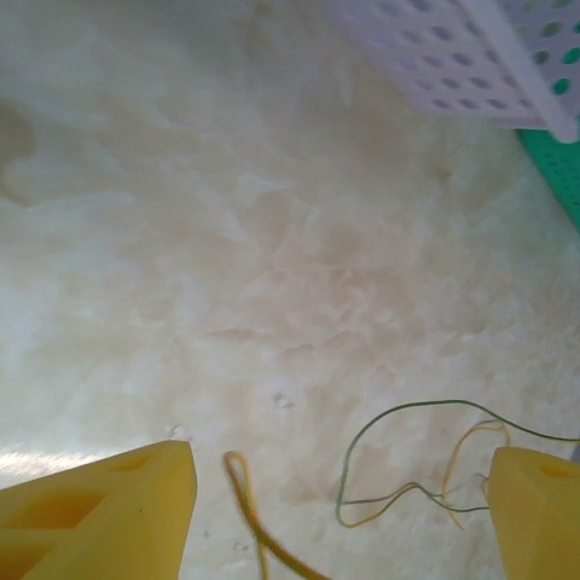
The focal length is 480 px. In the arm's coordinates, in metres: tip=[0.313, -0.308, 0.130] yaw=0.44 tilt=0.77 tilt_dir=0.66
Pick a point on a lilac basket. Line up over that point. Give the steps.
Lilac basket: pixel (479, 61)
Where the gripper would land: (128, 318)
Error right in the picture ≈ 0.110 m
Error up in the picture ≈ 0.090 m
Picture right, in the arm's axes = (cos(yaw), sin(yaw)) = (cos(0.44), sin(0.44)) = (0.905, 0.426)
Picture up, in the arm's axes = (-sin(yaw), cos(yaw)) = (-0.426, 0.905)
Move = error right × picture right + error up × picture up = 0.110 × (0.905, 0.426) + 0.090 × (-0.426, 0.905) = (0.061, 0.128) m
Goal = tip + move = (0.313, -0.308) + (0.061, 0.128) = (0.374, -0.180) m
Length of the move = √(0.061² + 0.128²) = 0.142 m
Already lined up (within 0.02 m)? 0.142 ≥ 0.02, so no
